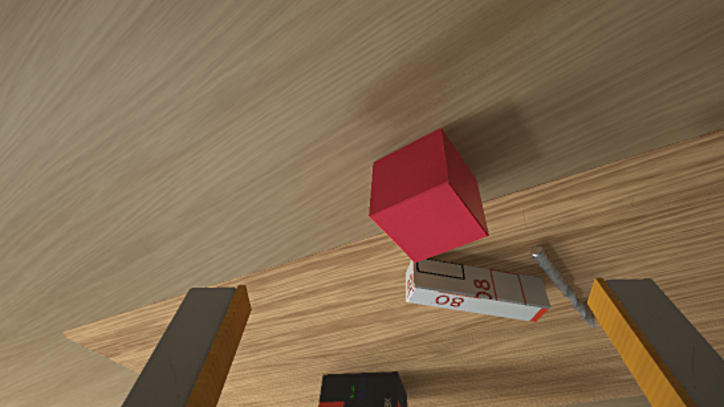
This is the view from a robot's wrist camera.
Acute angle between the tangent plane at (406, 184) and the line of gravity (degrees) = 0°
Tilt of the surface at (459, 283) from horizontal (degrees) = 90°
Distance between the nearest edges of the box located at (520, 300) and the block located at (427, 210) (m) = 0.032 metres
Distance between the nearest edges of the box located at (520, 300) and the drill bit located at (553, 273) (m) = 0.004 metres
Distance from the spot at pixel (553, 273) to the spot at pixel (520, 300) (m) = 0.020 metres
